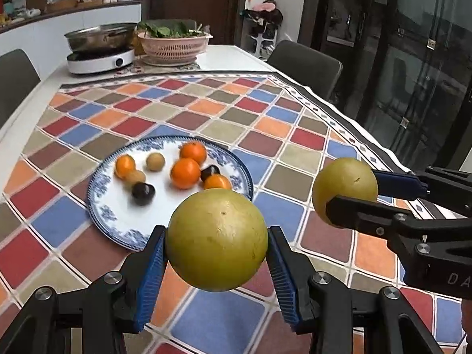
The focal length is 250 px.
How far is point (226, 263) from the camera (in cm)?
9.2
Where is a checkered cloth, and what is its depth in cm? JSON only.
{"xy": [259, 146], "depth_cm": 42.5}
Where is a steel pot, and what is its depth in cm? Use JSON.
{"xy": [101, 39], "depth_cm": 62.6}
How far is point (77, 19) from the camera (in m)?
1.38
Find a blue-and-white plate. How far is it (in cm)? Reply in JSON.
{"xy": [111, 201], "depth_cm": 28.8}
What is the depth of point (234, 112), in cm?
52.3
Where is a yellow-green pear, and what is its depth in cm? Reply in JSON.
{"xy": [217, 239], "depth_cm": 9.2}
